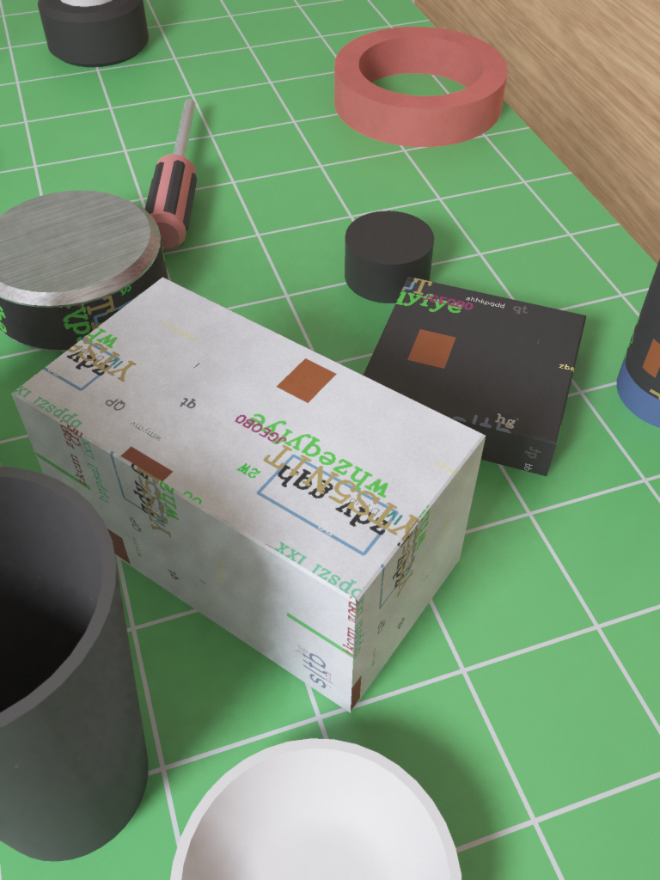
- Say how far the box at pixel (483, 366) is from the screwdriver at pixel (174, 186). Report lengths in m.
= 0.193
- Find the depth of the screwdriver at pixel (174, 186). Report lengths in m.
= 0.444
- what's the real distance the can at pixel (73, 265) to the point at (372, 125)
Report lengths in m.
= 0.218
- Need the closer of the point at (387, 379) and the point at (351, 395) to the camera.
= point at (351, 395)
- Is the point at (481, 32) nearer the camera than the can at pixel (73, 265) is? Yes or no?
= No.
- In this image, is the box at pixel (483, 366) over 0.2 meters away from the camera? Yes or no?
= Yes.
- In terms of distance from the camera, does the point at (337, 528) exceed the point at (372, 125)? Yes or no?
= No.
